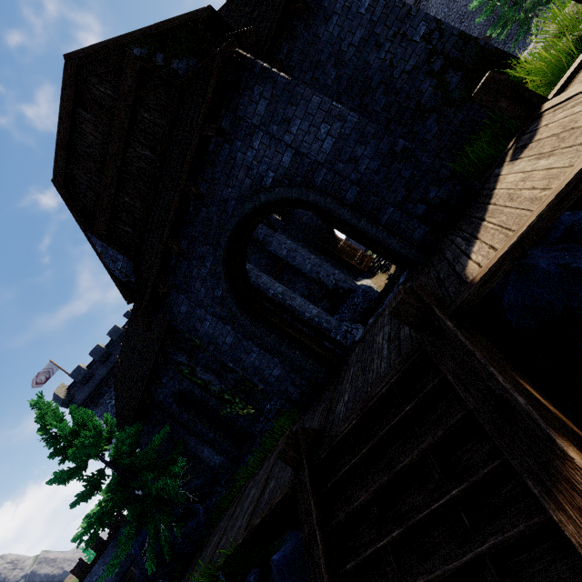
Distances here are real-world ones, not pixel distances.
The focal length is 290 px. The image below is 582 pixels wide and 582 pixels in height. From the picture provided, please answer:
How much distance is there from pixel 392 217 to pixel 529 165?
7.15 ft

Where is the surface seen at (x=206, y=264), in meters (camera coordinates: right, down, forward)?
(-2.07, -0.66, 7.15)

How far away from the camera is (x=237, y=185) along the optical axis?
6266mm

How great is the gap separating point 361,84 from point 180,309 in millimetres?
7553

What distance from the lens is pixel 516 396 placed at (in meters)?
2.20

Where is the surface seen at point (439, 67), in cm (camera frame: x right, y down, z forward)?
(353, -530, 691)

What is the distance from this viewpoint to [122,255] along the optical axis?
25.8ft

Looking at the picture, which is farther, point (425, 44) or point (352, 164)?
point (425, 44)

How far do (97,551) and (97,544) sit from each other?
0.57m

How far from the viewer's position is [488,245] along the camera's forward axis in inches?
131

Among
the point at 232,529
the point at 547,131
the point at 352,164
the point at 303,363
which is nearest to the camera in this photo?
the point at 547,131

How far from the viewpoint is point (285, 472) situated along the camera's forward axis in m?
5.76

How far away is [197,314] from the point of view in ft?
25.2

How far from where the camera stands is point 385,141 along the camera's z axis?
16.8 feet

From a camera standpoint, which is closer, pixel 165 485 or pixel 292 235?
pixel 165 485

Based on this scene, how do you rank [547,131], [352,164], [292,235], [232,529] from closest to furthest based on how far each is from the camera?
[547,131] → [352,164] → [232,529] → [292,235]

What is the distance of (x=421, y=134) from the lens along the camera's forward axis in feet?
24.4

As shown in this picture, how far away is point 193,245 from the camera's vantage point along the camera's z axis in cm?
711

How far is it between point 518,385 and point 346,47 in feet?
28.0

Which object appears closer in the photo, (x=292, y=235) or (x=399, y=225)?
(x=399, y=225)

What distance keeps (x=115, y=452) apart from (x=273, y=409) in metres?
6.75

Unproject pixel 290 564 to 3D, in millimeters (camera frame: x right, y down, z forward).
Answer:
(-6, 3753, 3996)

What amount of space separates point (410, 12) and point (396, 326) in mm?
7405
